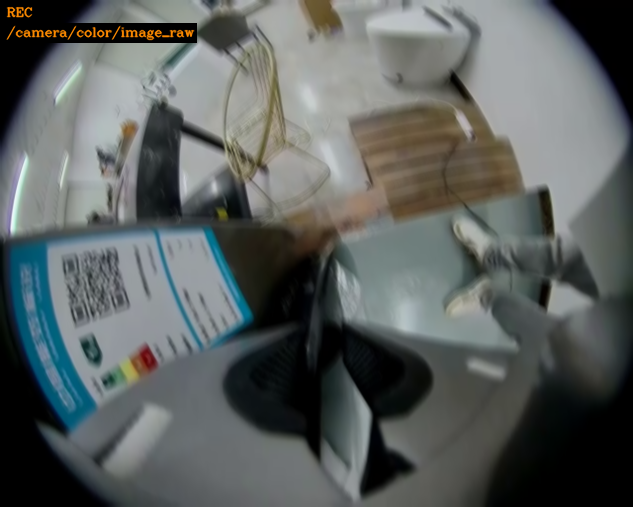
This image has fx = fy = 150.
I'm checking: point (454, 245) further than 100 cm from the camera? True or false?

False

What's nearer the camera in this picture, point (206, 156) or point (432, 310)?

Point (432, 310)

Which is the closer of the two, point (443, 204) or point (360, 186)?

Point (443, 204)

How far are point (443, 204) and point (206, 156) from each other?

200.7 cm

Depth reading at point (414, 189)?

60.8 cm

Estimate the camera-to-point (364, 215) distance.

60.3 cm

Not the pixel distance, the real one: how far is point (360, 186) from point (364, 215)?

32.3 cm

